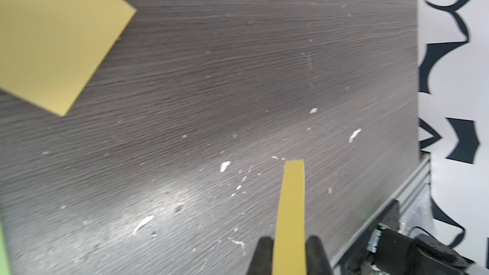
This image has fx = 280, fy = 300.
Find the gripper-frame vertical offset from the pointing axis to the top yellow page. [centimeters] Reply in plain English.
About 6.3 cm up.

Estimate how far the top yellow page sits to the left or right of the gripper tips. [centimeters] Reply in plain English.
14.2 cm to the left or so.

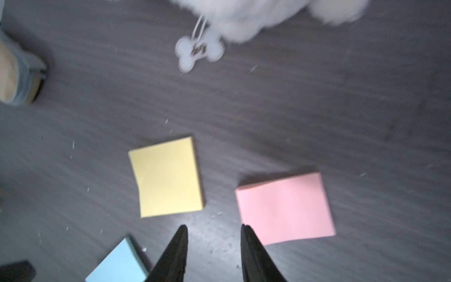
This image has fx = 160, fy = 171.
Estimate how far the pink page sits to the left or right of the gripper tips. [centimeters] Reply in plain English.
5.9 cm to the right or so.

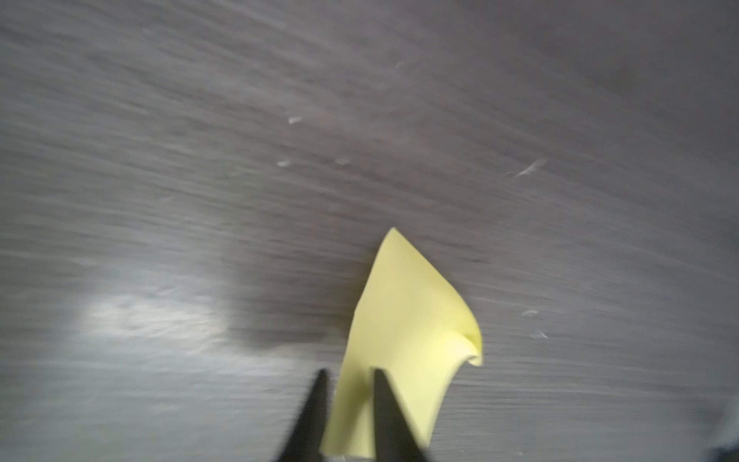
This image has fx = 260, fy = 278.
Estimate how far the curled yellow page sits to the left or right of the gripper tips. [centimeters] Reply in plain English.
2.4 cm to the right or so.

